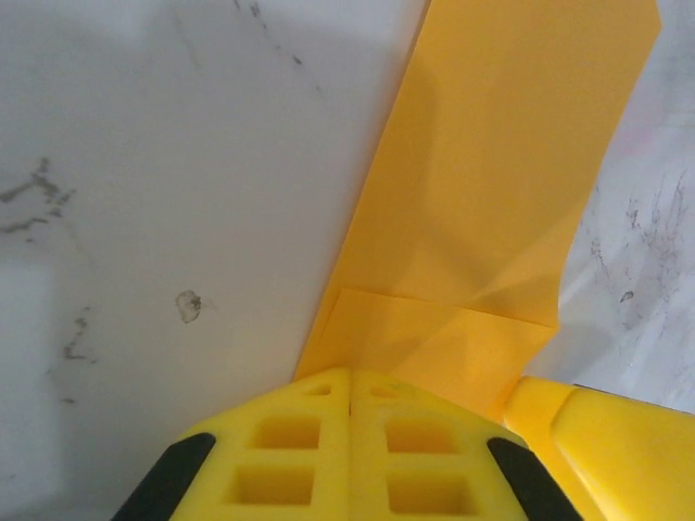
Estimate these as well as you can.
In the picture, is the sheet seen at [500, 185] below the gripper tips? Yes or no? no
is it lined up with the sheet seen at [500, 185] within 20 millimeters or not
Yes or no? no
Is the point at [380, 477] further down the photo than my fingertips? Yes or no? yes
